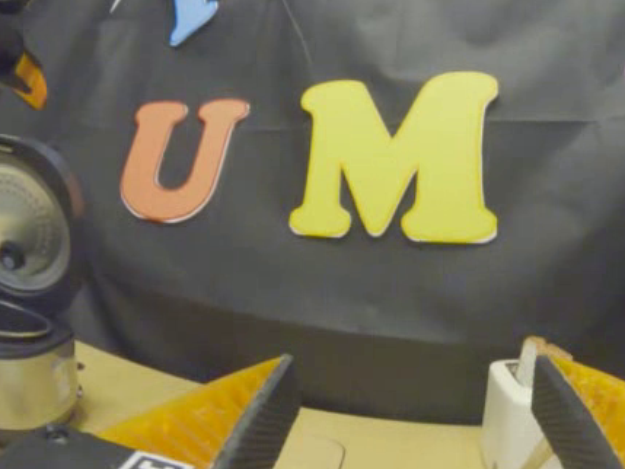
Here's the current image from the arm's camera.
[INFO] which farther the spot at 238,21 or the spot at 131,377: spot at 238,21
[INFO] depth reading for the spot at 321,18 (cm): 88.9
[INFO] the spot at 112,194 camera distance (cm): 102.1
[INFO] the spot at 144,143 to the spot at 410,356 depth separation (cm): 34.7
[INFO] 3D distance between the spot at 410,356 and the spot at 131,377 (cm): 52.3
